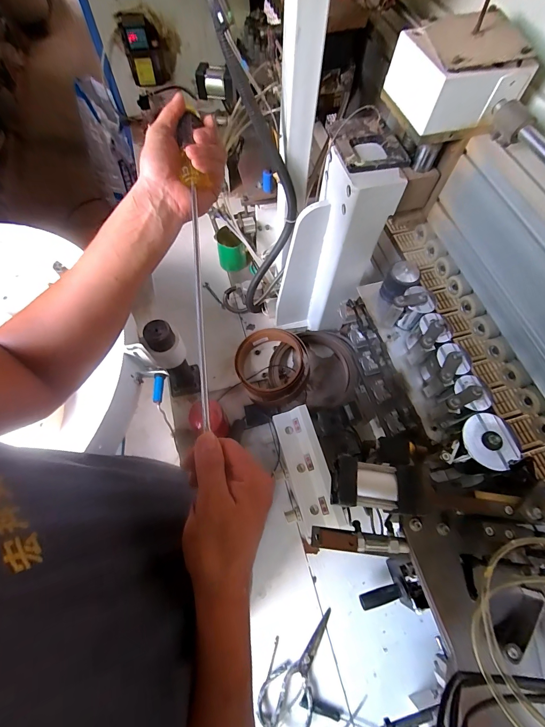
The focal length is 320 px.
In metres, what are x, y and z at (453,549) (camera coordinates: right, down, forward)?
(0.289, 0.297, 0.507)

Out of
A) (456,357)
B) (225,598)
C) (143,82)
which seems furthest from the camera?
(143,82)

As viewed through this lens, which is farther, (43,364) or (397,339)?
(397,339)

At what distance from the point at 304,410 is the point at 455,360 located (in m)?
0.380

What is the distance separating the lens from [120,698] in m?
0.169

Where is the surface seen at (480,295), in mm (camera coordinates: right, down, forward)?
(399, -130, 611)

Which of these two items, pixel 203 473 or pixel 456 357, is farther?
pixel 456 357

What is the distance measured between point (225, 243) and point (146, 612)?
41.45 inches

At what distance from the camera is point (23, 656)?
152mm

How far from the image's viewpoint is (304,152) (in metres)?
0.723

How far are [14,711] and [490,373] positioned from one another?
765 mm

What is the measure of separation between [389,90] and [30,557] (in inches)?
30.28

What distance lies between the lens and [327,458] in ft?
2.573

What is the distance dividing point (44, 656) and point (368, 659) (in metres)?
0.815

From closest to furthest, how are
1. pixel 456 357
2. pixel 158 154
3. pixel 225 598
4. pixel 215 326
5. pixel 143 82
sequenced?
pixel 225 598 < pixel 158 154 < pixel 456 357 < pixel 215 326 < pixel 143 82

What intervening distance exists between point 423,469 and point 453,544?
5.21 inches

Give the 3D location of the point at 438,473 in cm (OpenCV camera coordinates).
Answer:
(31.2, 20.6, 59.5)

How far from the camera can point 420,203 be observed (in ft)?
2.068

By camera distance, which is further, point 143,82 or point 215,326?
point 143,82

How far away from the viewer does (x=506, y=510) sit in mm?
460

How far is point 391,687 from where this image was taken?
0.682 meters

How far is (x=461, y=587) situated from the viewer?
48.6 centimetres

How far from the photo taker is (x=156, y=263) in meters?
0.367
